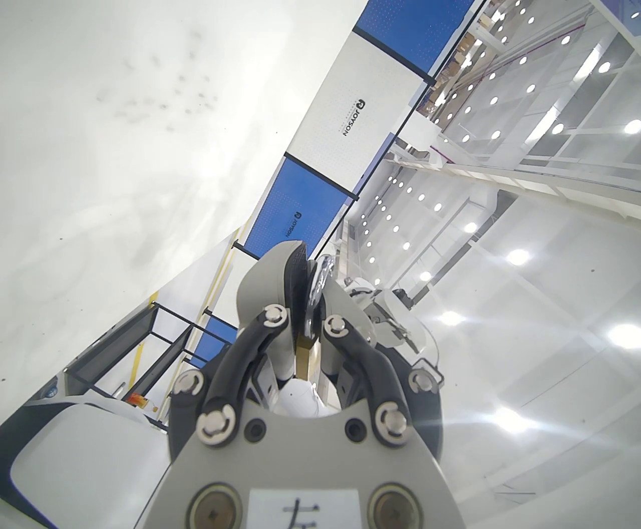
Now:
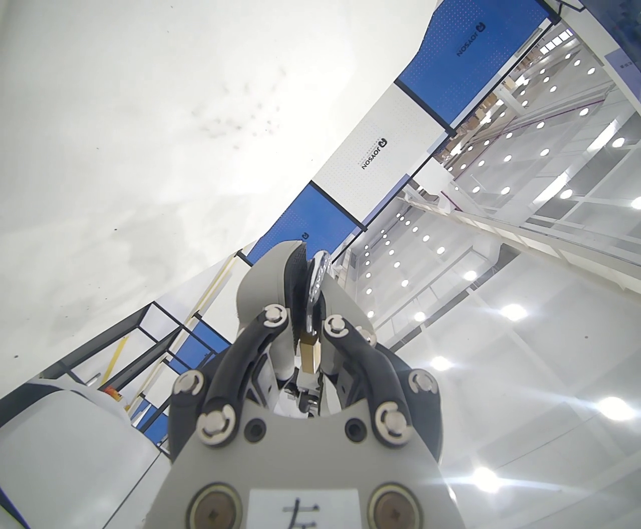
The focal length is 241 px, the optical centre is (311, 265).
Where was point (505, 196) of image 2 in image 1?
[495, 140]
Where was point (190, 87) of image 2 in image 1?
[84, 71]
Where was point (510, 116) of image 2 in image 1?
[491, 55]
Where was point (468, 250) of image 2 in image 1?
[465, 202]
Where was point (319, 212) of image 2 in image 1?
[307, 188]
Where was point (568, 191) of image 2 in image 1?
[559, 125]
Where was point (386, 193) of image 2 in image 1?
[373, 156]
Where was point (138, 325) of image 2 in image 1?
[150, 331]
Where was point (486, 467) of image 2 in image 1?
[508, 408]
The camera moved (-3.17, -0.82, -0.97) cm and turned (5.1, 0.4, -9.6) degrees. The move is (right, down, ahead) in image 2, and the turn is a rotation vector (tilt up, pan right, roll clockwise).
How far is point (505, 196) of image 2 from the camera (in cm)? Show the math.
In image 1: (495, 140)
Lens distortion: too large to triangulate
Depth ≈ 905.4 cm
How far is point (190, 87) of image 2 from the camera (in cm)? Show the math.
In image 1: (84, 71)
Lens distortion: too large to triangulate
Depth ≈ 12.4 cm
